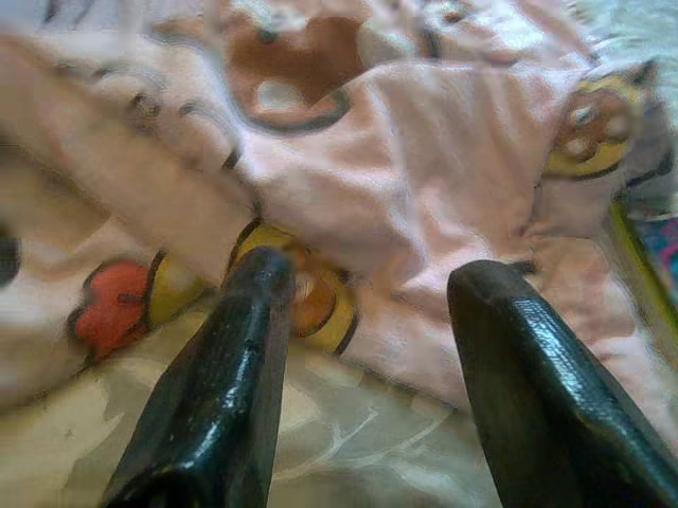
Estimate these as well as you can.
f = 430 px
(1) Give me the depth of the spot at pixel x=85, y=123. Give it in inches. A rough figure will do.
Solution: approx. 8in
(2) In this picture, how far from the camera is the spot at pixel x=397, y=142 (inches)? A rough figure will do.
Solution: approx. 11in
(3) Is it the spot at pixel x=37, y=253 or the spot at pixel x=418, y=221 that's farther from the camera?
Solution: the spot at pixel x=418, y=221
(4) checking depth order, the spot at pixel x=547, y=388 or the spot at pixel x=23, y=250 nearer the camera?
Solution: the spot at pixel x=547, y=388
